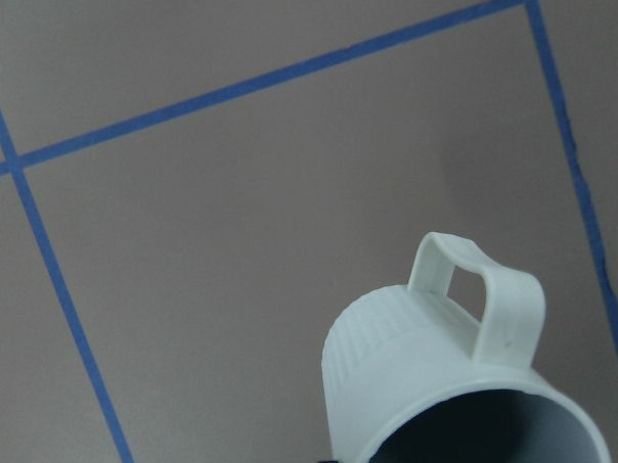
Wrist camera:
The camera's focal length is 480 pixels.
depth to the spot at column 27, row 158: 361 millimetres
depth to the spot at column 378, row 297: 201 millimetres
depth to the spot at column 41, row 308: 375 millimetres
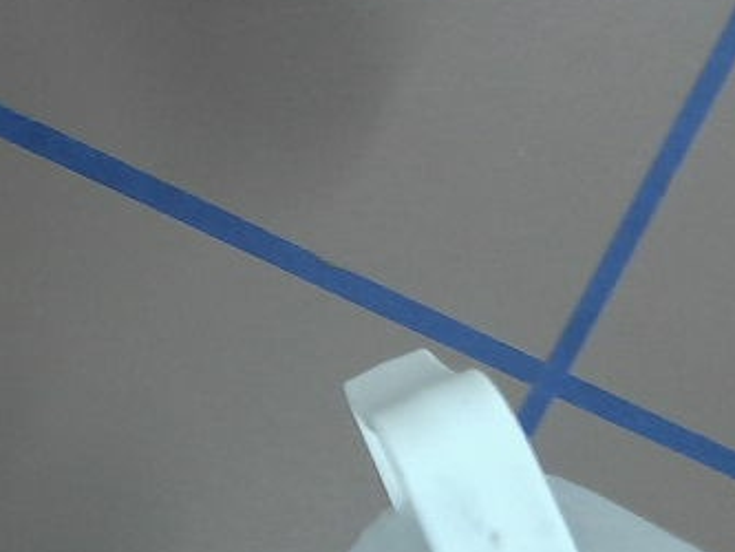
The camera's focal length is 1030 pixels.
depth to the spot at column 3, row 332: 339 millimetres
depth to the spot at column 457, row 449: 158 millimetres
depth to the spot at column 407, row 372: 181 millimetres
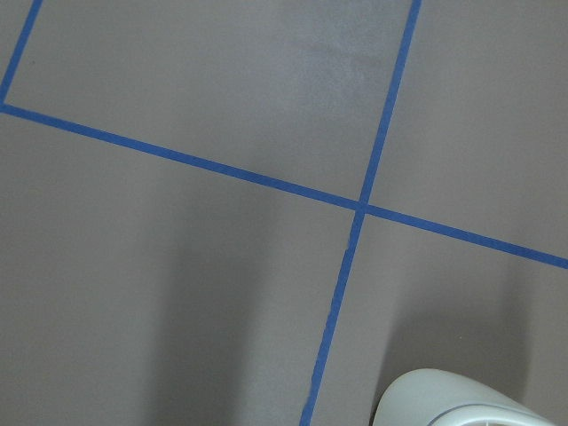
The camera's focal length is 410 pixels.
depth to the spot at column 417, row 309: 413 millimetres
depth to the spot at column 151, row 201: 425 millimetres
depth to the spot at column 377, row 224: 422 millimetres
